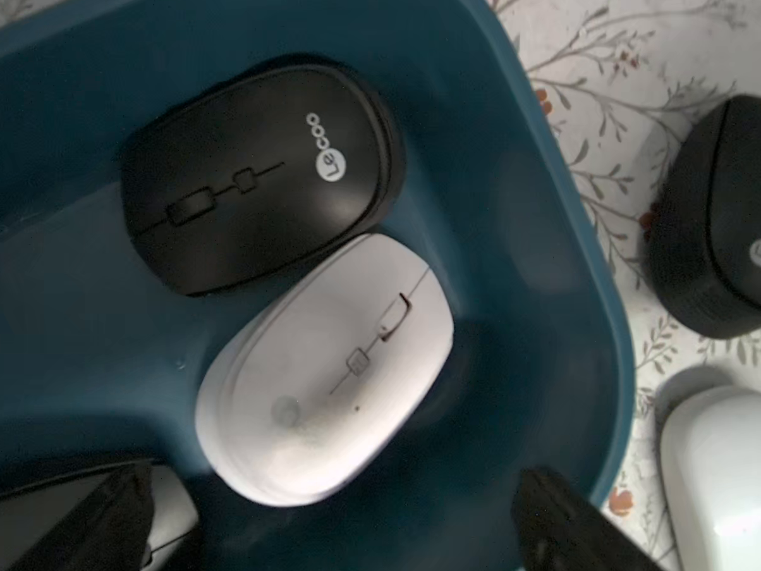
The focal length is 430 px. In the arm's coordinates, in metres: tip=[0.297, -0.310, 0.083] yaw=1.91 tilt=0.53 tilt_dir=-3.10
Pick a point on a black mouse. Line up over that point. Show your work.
Black mouse: pixel (258, 178)
Where the gripper would land: (309, 436)
Error right in the picture ≈ -0.015 m
Error up in the picture ≈ 0.072 m
Picture right, in the arm's axes = (cos(yaw), sin(yaw)) = (cos(1.91), sin(1.91)) = (-0.333, 0.943)
Picture up, in the arm's axes = (-sin(yaw), cos(yaw)) = (-0.943, -0.333)
Move = error right × picture right + error up × picture up = -0.015 × (-0.333, 0.943) + 0.072 × (-0.943, -0.333) = (-0.063, -0.038) m
Target = tip + move = (0.297, -0.310) + (-0.063, -0.038) = (0.234, -0.348) m
Length of the move = √((-0.063)² + (-0.038)²) = 0.074 m
Already lined up (within 0.02 m)? 0.074 ≥ 0.02, so no
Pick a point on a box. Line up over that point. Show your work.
Box: pixel (574, 263)
Where the gripper would land: (309, 436)
Error right in the picture ≈ 0.067 m
Error up in the picture ≈ 0.048 m
Picture right, in the arm's axes = (cos(yaw), sin(yaw)) = (cos(1.91), sin(1.91)) = (-0.333, 0.943)
Picture up, in the arm's axes = (-sin(yaw), cos(yaw)) = (-0.943, -0.333)
Move = error right × picture right + error up × picture up = 0.067 × (-0.333, 0.943) + 0.048 × (-0.943, -0.333) = (-0.068, 0.047) m
Target = tip + move = (0.297, -0.310) + (-0.068, 0.047) = (0.229, -0.263) m
Length of the move = √((-0.068)² + 0.047²) = 0.083 m
Already lined up (within 0.02 m)? 0.083 ≥ 0.02, so no
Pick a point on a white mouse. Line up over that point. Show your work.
White mouse: pixel (325, 374)
Where the gripper would land: (309, 436)
Error right in the picture ≈ 0.005 m
Error up in the picture ≈ 0.016 m
Picture right, in the arm's axes = (cos(yaw), sin(yaw)) = (cos(1.91), sin(1.91)) = (-0.333, 0.943)
Picture up, in the arm's axes = (-sin(yaw), cos(yaw)) = (-0.943, -0.333)
Move = error right × picture right + error up × picture up = 0.005 × (-0.333, 0.943) + 0.016 × (-0.943, -0.333) = (-0.017, -0.001) m
Target = tip + move = (0.297, -0.310) + (-0.017, -0.001) = (0.280, -0.311) m
Length of the move = √((-0.017)² + (-0.001)²) = 0.017 m
Already lined up (within 0.02 m)? 0.017 < 0.02, so yes
